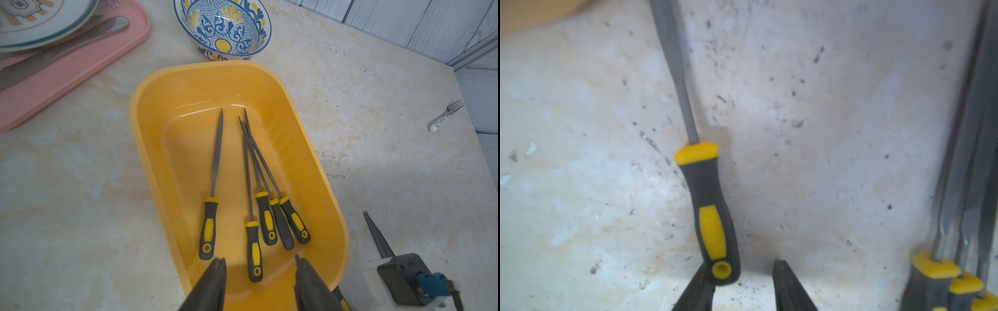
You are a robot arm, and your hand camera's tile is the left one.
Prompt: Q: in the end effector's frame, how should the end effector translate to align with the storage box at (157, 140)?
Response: left: 11 centimeters; up: 2 centimeters

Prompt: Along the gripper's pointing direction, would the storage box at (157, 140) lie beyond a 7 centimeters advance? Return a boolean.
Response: true

